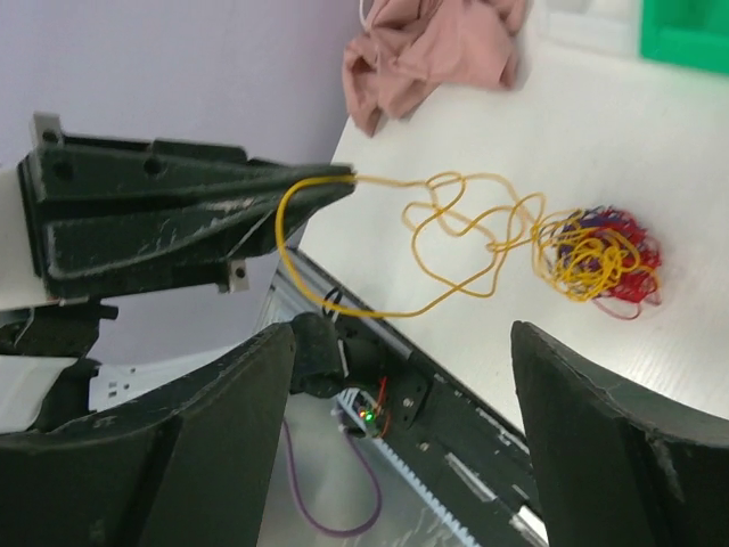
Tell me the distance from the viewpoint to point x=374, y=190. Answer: ~711 millimeters.
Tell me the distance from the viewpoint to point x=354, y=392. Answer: ~664 millimeters.
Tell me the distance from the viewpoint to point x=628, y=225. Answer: ~389 millimeters.
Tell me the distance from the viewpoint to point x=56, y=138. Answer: ~214 millimeters.
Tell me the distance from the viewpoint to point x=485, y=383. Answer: ~514 millimeters.
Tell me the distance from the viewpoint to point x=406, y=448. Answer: ~577 millimeters.
